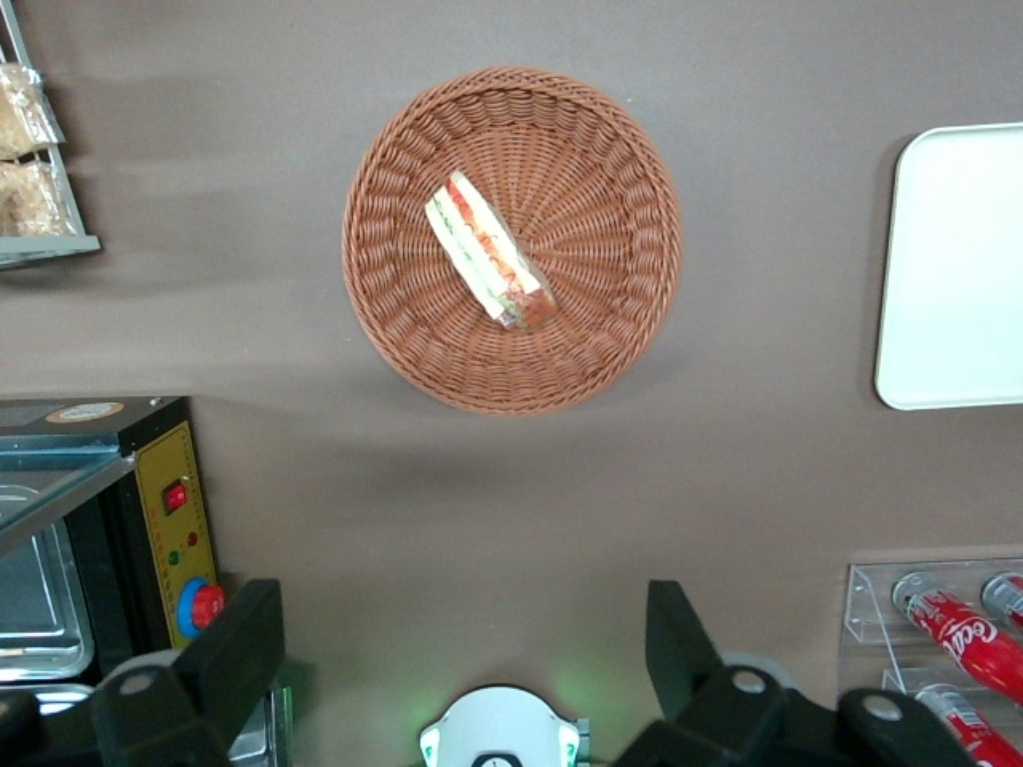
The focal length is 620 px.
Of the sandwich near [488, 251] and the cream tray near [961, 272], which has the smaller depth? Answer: the sandwich
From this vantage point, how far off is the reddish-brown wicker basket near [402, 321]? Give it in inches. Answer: about 22.9 inches
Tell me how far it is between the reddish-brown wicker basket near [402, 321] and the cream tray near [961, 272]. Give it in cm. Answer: about 53.7 centimeters
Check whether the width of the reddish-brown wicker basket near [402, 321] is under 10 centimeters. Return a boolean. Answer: false
